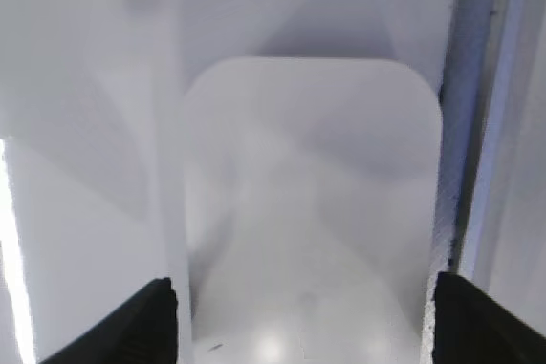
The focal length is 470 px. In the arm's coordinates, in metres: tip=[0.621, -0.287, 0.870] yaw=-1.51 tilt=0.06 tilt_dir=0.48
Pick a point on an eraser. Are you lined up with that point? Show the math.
Eraser: at (308, 234)
Where the gripper would land: (303, 288)
Error right in the picture ≈ 0.001 m
Error up in the picture ≈ 0.015 m
Picture right, in the arm's axes = (cos(yaw), sin(yaw)) = (cos(-1.51), sin(-1.51)) = (0.061, -0.998)
Picture up, in the arm's axes = (-sin(yaw), cos(yaw)) = (0.998, 0.061)
Move = error right × picture right + error up × picture up = 0.001 × (0.061, -0.998) + 0.015 × (0.998, 0.061) = (0.015, 0.000) m
Goal = tip + move = (0.621, -0.287) + (0.015, 0.000) = (0.636, -0.287) m
Length of the move = √(0.015² + 0.000²) = 0.015 m
Lined up (within 0.02 m)? 0.015 < 0.02, so yes
